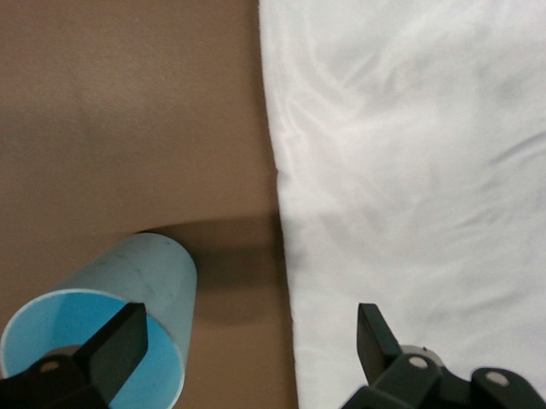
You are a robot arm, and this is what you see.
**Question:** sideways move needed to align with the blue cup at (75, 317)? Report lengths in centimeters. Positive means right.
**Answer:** -9.8

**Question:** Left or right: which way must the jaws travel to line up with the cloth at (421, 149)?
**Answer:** right

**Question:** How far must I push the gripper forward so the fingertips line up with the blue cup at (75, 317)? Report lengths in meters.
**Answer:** 0.028

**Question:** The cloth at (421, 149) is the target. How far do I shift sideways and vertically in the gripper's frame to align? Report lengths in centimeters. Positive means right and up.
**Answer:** (9.0, 8.1)

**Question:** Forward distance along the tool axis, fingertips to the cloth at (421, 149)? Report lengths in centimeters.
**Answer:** 3.9

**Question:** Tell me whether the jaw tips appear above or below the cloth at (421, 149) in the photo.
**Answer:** below

